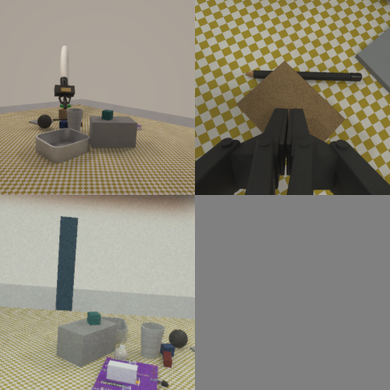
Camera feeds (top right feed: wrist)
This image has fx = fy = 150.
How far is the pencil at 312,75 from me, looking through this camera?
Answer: 15.7 cm
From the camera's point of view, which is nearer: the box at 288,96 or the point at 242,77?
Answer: the box at 288,96
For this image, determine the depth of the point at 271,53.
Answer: 17.1 cm
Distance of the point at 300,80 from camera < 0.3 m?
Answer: yep
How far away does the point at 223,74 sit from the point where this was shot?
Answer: 16.6 cm
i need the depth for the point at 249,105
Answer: 10.5 cm
